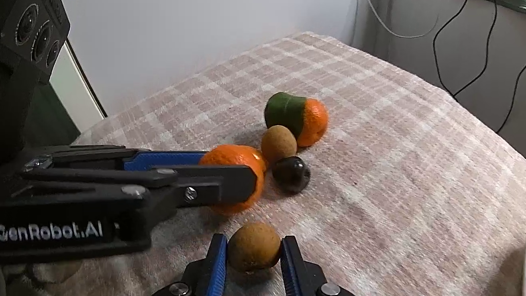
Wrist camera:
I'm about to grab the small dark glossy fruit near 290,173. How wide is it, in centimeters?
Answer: 2.2 cm wide.
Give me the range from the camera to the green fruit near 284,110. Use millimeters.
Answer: The camera is 173 mm from the green fruit near 284,110.
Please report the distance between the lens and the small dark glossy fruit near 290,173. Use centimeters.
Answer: The small dark glossy fruit near 290,173 sits about 15.8 cm away.
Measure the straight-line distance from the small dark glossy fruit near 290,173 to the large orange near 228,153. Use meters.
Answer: Approximately 0.044 m.
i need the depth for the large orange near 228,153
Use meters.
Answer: Somewhere near 0.141 m.
